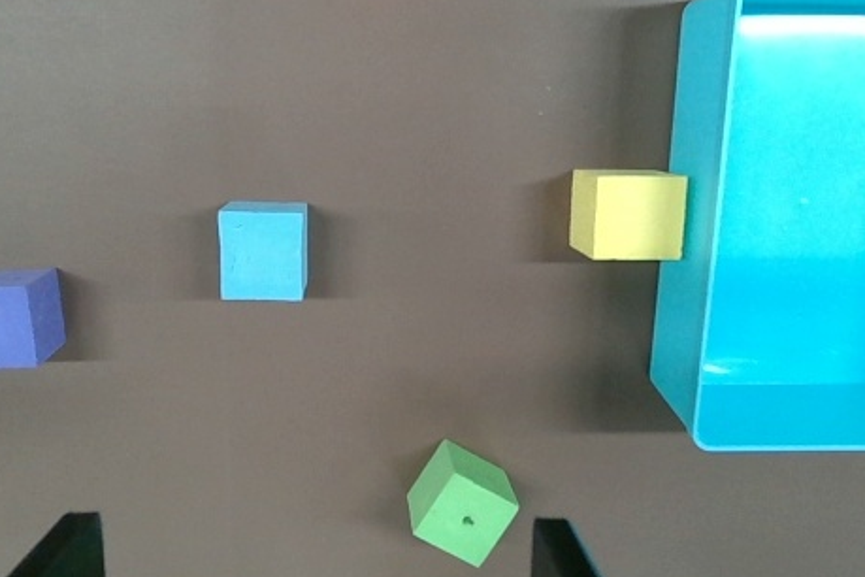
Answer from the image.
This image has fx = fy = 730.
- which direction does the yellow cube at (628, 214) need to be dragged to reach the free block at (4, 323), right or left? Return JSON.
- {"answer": "left"}
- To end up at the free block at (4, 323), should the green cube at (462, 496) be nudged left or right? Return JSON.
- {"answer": "left"}
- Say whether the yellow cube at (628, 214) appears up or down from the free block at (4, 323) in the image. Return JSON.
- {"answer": "up"}
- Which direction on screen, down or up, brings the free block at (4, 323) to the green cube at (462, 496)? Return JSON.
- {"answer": "down"}
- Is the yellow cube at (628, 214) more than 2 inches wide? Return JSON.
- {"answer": true}
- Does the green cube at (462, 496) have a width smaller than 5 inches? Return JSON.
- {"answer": true}
